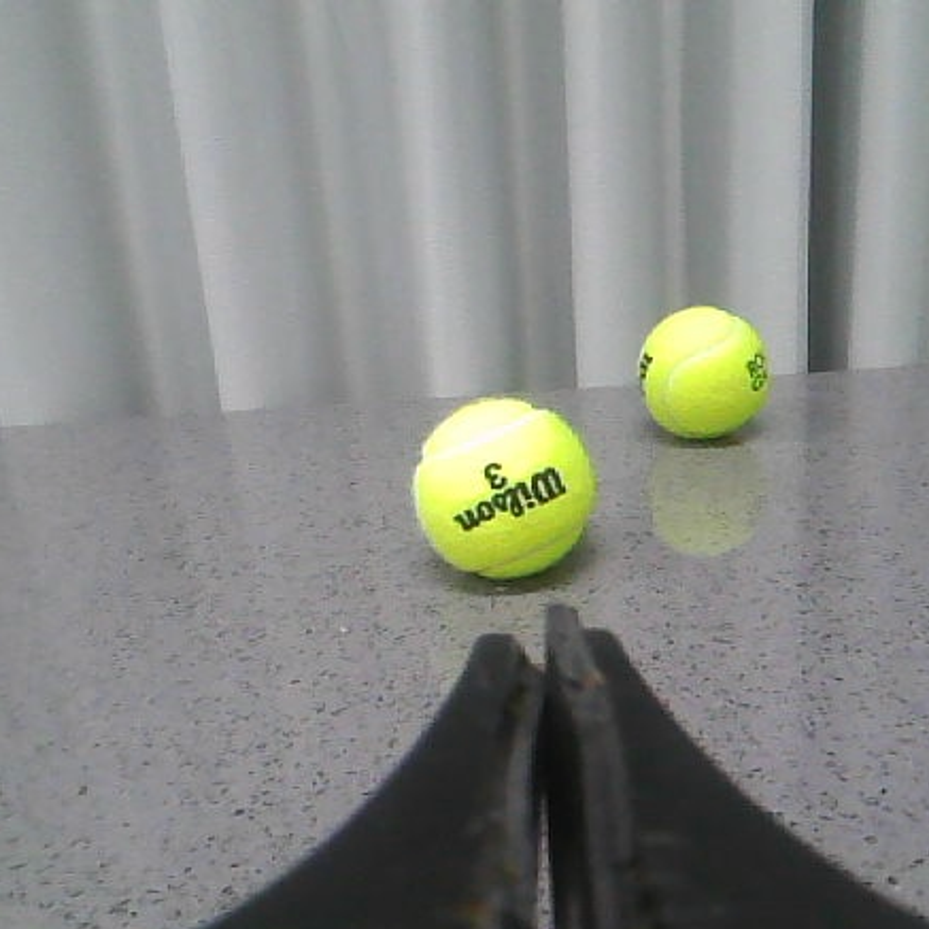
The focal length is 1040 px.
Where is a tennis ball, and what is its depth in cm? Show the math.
Position in the image: (507, 483)
Edge pixels: (475, 573), (531, 406)
Size in pixels = sqrt((531 - 475)^2 + (573 - 406)^2) = 176 px
Physical size ≈ 6.5 cm
Distance from the camera = focal length * physical size / size in pixels = 1040 * 6.5 / 176 = 38.4 cm
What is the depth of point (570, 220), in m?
0.648
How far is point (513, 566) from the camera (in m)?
0.378
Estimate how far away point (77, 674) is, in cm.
34.9
